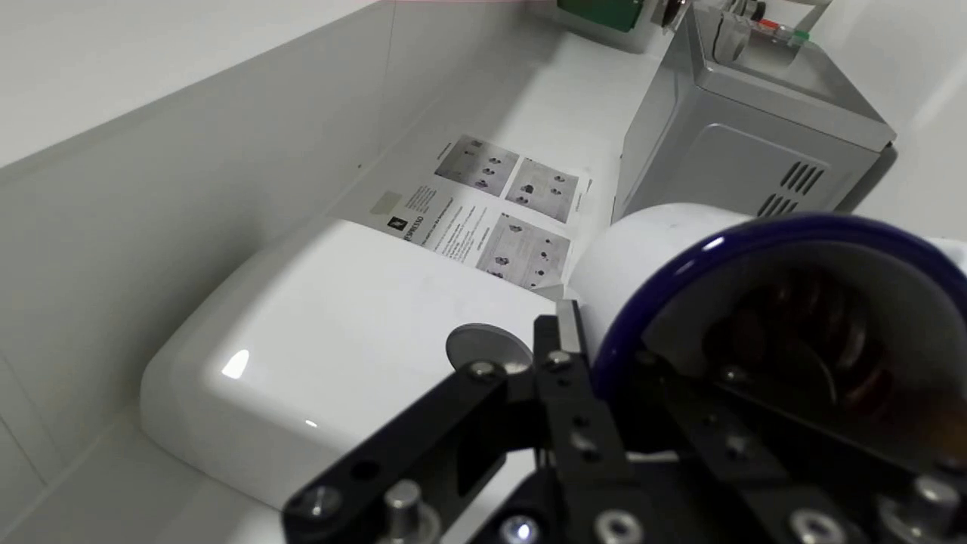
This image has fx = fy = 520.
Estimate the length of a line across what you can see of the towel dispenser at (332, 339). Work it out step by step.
Real size: about 29.7 cm
Edge pixels: (168, 447), (452, 261)
Size in the image = sqrt((452 - 168)^2 + (447 - 261)^2) = 339 px
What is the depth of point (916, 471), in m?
0.090
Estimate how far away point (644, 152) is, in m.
0.791
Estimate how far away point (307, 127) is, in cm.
57.3
